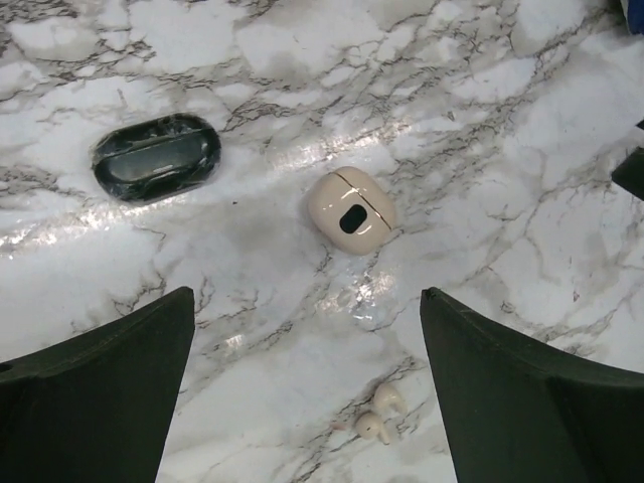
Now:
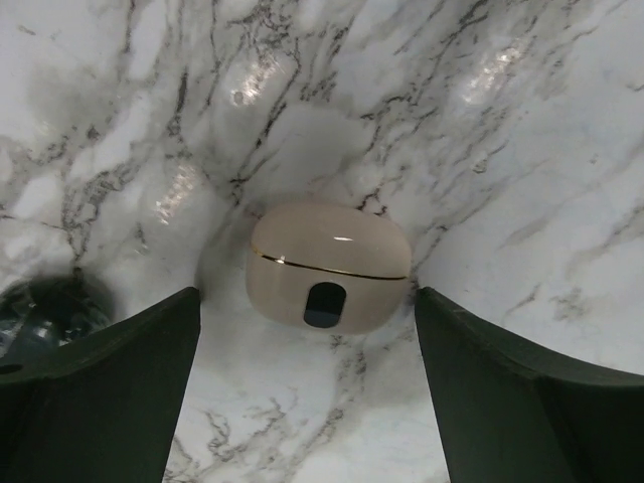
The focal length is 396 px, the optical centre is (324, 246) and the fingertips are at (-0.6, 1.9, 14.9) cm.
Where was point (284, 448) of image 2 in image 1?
[233, 340]
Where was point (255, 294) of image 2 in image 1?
[321, 197]
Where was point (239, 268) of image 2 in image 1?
[302, 192]
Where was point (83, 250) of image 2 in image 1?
[231, 129]
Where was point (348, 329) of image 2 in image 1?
[354, 244]
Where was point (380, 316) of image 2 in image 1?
[369, 244]
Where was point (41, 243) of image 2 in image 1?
[212, 111]
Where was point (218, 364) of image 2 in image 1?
[243, 245]
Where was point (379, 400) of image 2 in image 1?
[320, 330]
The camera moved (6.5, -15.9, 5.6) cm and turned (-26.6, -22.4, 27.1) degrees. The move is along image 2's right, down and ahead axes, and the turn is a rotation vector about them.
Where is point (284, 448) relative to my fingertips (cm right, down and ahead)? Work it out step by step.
Same point in image 1: (233, 340)
Lens distortion: small
Corrected for the turn = (233, 340) rotated by (26.6, 22.4, -27.1) degrees = (396, 151)
Shift in y = 151 - 448 = -297 px
Pixels from centre = 151 - 246 = -95 px
Depth = (focal length · move down - pixels from centre · move ahead) / shift = (396 · (-15.9) - (-95) · 5.6) / (-297) = (-6296.4 - (-532)) / (-297) = -5764.4 / (-297) = 19.4 cm
Right of the camera = (x - centre x) · depth / focal length = (284 - 324) · 19.4 / 396 = -2.0 cm
Down from the camera = (y - centre y) · depth / focal length = (448 - 246) · 19.4 / 396 = 9.9 cm
From the fingertips = (right, down, depth) - fingertips = (-2.0, 9.9, 19.4) - (-0.6, 1.9, 14.9) = (-1.4, 8.0, 4.5) cm
Is that point where the fingertips would close? no
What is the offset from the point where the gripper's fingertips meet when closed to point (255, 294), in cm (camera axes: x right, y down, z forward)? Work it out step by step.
Same point in image 1: (321, 197)
Lens distortion: small
Corrected for the turn = (321, 197) rotated by (26.6, 22.4, -27.1) degrees = (414, -57)
Shift in y = -57 - 294 = -351 px
Pixels from centre = -57 - 246 = -303 px
Depth = (focal length · move down - pixels from centre · move ahead) / shift = (396 · (-15.9) - (-303) · 5.6) / (-351) = (-6296.4 - (-1696.8)) / (-351) = -4599.6 / (-351) = 13.1 cm
Right of the camera = (x - centre x) · depth / focal length = (255 - 324) · 13.1 / 396 = -2.3 cm
Down from the camera = (y - centre y) · depth / focal length = (294 - 246) · 13.1 / 396 = 1.6 cm
From the fingertips = (right, down, depth) - fingertips = (-2.3, 1.6, 13.1) - (-0.6, 1.9, 14.9) = (-1.7, -0.3, -1.8) cm
Is that point where the fingertips would close? maybe
